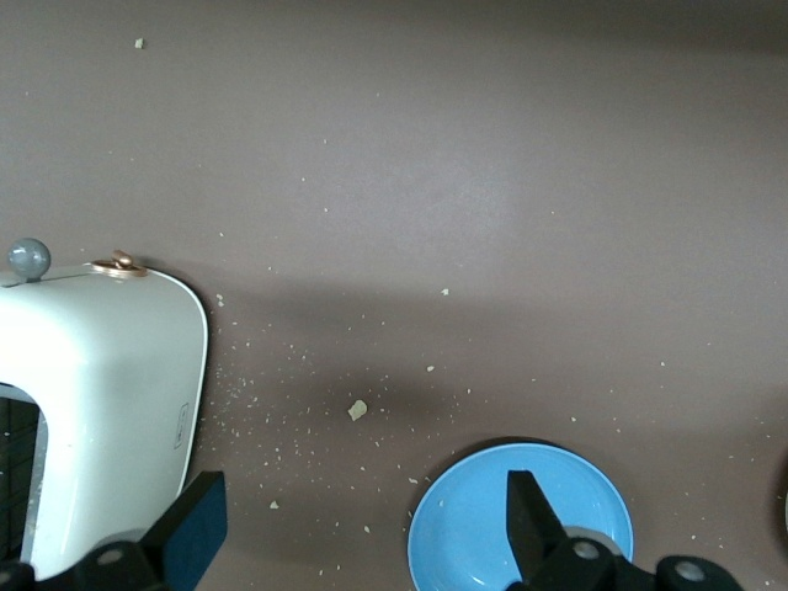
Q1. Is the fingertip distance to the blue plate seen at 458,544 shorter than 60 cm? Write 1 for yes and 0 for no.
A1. 1

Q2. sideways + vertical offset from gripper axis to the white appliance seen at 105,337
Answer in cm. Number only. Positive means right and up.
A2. [-16.4, 3.0]

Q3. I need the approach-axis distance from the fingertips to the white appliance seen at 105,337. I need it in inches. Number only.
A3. 4.7

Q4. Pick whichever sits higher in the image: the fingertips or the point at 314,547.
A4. the fingertips

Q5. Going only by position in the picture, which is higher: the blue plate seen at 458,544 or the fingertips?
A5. the fingertips

